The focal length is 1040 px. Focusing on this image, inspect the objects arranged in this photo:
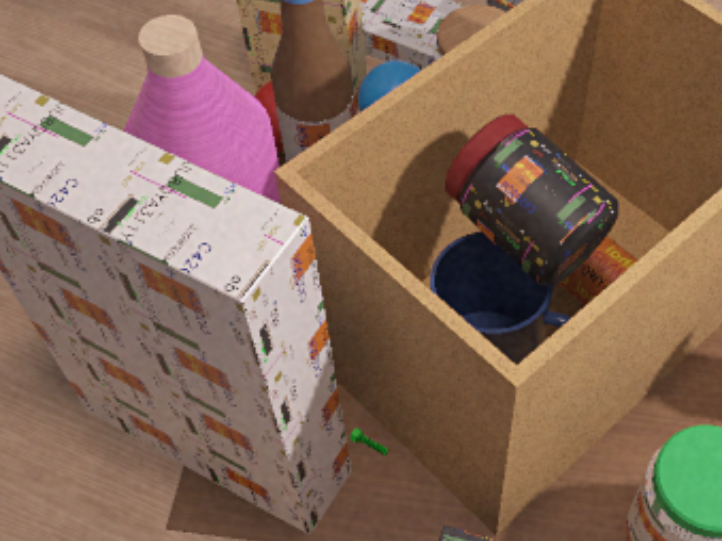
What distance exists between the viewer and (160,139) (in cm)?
59.3

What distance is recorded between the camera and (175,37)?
56.5 centimetres

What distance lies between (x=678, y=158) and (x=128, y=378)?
0.436m

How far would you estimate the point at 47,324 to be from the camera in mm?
673

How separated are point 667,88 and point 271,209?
377 millimetres

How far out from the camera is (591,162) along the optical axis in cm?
88.4

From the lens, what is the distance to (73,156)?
0.534 m

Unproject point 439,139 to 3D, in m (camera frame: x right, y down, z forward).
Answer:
(0.054, -0.090, 0.719)

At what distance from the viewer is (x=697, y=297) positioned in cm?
69.0

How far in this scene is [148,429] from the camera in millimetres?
738

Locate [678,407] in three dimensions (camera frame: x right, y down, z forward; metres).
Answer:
(0.238, 0.103, 0.764)

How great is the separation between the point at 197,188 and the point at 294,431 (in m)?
0.168

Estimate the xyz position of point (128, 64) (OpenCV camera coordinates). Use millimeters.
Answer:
(-214, -190, 1000)

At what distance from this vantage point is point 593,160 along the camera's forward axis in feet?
2.886

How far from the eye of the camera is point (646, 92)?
776mm
